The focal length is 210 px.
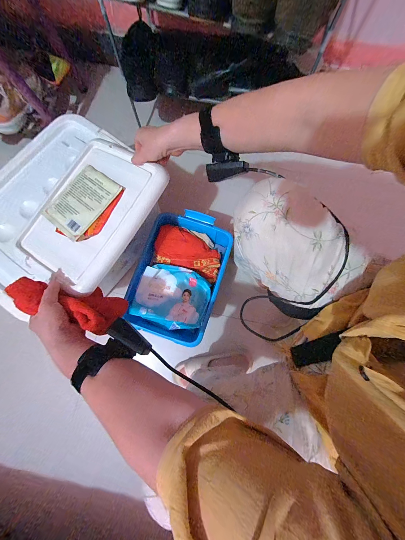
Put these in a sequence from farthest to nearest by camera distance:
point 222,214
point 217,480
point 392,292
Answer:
point 222,214, point 392,292, point 217,480

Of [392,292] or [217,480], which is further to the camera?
[392,292]

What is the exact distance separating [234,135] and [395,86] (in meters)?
0.179

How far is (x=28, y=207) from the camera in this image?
484 mm

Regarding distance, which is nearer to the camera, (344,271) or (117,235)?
(344,271)

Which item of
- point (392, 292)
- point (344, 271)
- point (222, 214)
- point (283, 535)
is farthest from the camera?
point (222, 214)

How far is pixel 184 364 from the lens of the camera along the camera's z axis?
64.6cm

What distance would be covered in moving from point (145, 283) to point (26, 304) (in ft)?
0.783

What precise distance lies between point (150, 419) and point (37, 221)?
0.448 m

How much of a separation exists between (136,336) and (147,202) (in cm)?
27.2

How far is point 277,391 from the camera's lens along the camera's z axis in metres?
0.334

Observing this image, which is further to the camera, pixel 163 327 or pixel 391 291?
pixel 163 327

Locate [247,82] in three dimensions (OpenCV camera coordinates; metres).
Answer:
(0.129, -0.541, 0.591)

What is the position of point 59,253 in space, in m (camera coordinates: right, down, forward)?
(-0.286, -0.033, 0.412)

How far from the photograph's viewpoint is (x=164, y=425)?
212 mm

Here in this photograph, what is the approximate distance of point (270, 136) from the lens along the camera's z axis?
282 mm

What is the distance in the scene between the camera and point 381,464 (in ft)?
0.490

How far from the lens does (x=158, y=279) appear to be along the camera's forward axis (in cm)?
53.3

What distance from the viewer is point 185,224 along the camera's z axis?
22.71 inches

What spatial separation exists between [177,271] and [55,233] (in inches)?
10.94

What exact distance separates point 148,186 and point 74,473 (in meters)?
0.867

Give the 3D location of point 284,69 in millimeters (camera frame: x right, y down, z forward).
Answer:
(215, -527, 539)

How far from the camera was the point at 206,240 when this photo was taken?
0.593m
